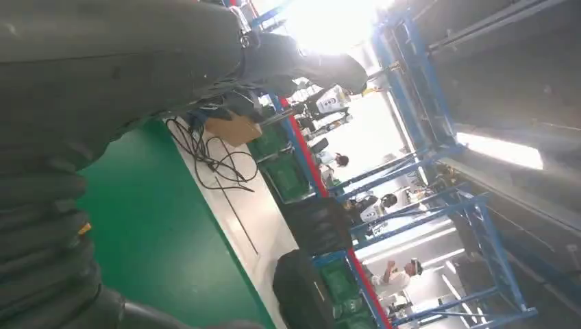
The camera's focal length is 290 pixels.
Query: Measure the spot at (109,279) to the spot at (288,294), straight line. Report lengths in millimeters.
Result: 564 mm
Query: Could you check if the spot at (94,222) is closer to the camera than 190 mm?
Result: No
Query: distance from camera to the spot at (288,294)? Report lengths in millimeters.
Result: 838 mm
